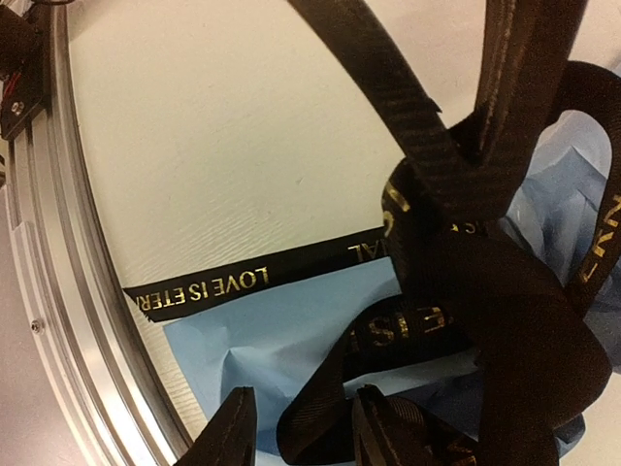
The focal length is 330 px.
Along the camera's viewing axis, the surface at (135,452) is 17.3 cm out.
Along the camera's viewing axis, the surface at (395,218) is 6.9 cm out.
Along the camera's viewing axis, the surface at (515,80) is 4.5 cm out.
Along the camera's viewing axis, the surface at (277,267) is 18.4 cm out.
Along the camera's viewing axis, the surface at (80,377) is 18.6 cm out.
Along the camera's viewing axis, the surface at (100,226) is 20.9 cm out.
